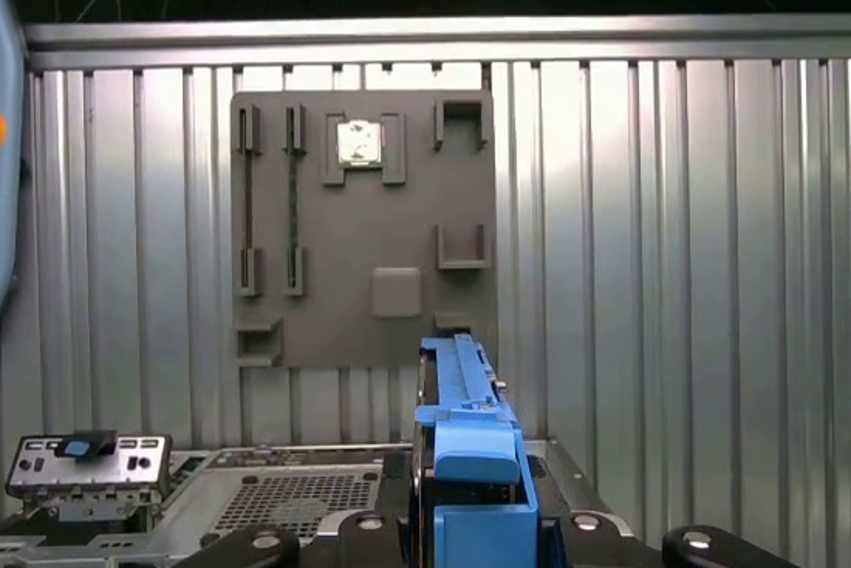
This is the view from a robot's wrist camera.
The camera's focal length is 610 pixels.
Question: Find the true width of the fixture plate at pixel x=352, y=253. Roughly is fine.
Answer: 205 mm or so.

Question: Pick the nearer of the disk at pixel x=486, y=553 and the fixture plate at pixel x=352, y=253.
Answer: Closer: the disk

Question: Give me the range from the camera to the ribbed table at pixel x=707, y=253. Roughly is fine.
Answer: 497 mm from the camera.

